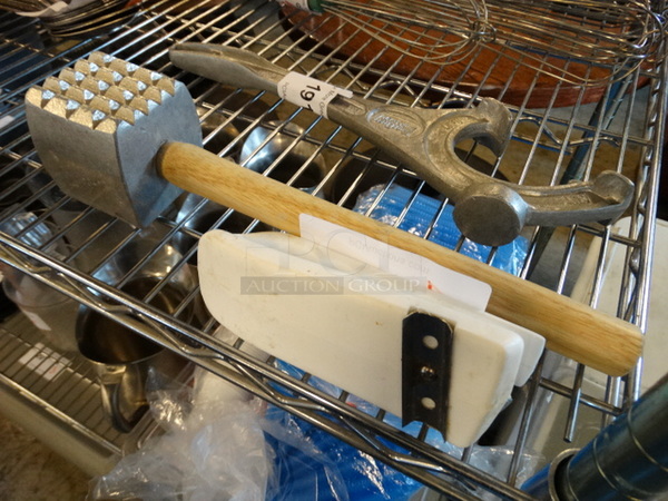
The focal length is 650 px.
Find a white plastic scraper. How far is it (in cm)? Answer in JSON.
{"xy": [365, 327], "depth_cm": 25.1}
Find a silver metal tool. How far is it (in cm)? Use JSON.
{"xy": [436, 150], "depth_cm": 32.9}
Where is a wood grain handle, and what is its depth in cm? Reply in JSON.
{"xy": [508, 290], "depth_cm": 26.9}
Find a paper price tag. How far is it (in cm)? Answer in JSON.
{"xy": [310, 92], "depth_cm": 36.5}
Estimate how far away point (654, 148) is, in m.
0.36
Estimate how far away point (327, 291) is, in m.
0.25
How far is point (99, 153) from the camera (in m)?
0.30
